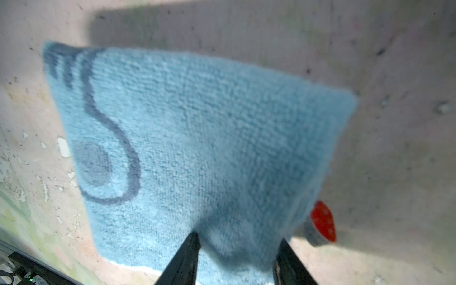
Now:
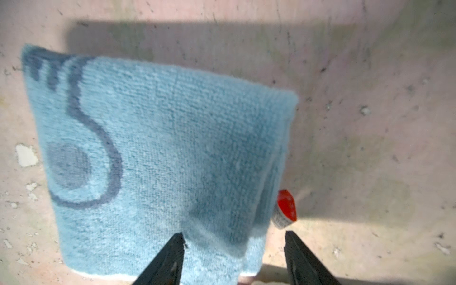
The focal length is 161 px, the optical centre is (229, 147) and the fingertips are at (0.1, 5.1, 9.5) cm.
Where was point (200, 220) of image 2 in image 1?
[220, 230]
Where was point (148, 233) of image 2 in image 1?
[170, 231]
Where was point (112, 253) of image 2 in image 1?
[137, 248]
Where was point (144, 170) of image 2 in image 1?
[161, 172]
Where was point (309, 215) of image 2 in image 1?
[344, 234]
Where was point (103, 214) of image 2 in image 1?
[126, 211]
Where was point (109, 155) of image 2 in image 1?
[127, 154]
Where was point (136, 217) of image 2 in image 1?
[157, 216]
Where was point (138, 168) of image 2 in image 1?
[155, 169]
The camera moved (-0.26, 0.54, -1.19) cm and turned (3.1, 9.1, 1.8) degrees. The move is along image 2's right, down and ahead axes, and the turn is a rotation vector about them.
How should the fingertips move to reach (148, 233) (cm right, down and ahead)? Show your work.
Same point in image 1: (170, 231)
Lens distortion: small
Without the rotation = (170, 231) rotated by (-3.1, -9.1, -1.8) degrees = (140, 252)
Disparity in y = 252 - 233 = 19 px
Pixels from centre = 252 - 147 = 105 px
Depth = (focal length * move down - pixels from centre * move ahead) / disparity = (161 * 0.54 - 105 * (-1.19)) / 19 = (86.94 - (-124.95)) / 19 = 211.89 / 19 = 11.2 cm
Right of the camera ~ -5.7 cm
Down from the camera ~ 5.6 cm
From the fingertips = (right, down, depth) - fingertips = (-5.7, 5.6, 11.2) - (0.1, 5.1, 9.5) = (-5.8, 0.5, 1.7) cm
Would the fingertips close on that exact spot? no
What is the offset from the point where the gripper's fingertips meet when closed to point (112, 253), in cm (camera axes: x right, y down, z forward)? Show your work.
Same point in image 1: (137, 248)
Lens distortion: small
Without the rotation = (137, 248) rotated by (-3.1, -9.1, -1.8) degrees = (99, 277)
Disparity in y = 277 - 253 = 24 px
Pixels from centre = 277 - 147 = 130 px
Depth = (focal length * move down - pixels from centre * move ahead) / disparity = (161 * 0.54 - 130 * (-1.19)) / 24 = (86.94 - (-154.7)) / 24 = 241.64 / 24 = 10.1 cm
Right of the camera ~ -7.4 cm
Down from the camera ~ 6.2 cm
From the fingertips = (right, down, depth) - fingertips = (-7.4, 6.2, 10.1) - (0.1, 5.1, 9.5) = (-7.5, 1.1, 0.6) cm
Would the fingertips close on that exact spot? no
